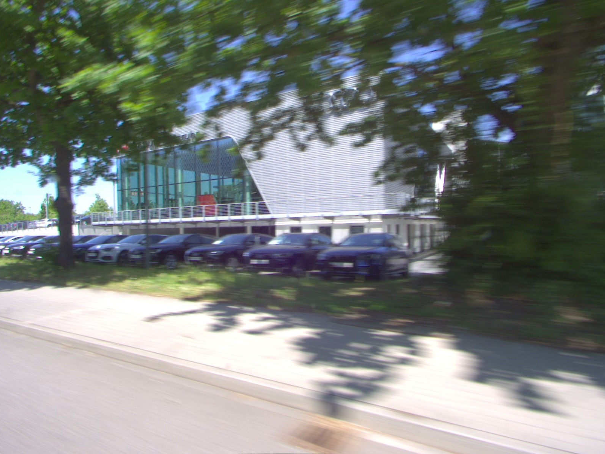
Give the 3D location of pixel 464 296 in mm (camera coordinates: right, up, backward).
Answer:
(2536, -1042, -5958)

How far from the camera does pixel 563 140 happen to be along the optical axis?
609cm

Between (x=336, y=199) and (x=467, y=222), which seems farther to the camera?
(x=336, y=199)

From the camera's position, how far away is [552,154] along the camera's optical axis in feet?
16.7

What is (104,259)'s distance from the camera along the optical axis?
14.3 metres

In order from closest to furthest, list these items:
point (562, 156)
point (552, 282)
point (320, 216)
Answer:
point (552, 282)
point (562, 156)
point (320, 216)

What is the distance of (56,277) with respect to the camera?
10268 mm

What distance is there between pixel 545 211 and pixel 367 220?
20741 millimetres

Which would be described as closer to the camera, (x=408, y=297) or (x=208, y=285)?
(x=408, y=297)

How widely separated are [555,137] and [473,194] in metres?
1.41

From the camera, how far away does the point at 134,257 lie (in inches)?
534

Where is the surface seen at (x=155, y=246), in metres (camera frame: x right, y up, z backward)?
(-5.55, -0.70, -13.68)

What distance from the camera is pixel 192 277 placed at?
9173 millimetres

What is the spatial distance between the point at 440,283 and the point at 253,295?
342 centimetres

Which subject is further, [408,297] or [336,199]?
[336,199]

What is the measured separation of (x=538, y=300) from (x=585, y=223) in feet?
3.80

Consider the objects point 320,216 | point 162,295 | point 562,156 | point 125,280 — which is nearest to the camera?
point 562,156

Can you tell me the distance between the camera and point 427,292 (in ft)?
20.8

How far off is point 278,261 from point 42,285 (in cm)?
619

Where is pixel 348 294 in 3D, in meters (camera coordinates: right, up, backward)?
(0.83, -1.18, -6.85)

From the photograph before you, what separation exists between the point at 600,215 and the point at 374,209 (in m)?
20.3

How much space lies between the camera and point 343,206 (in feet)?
87.5

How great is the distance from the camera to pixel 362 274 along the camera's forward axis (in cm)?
924
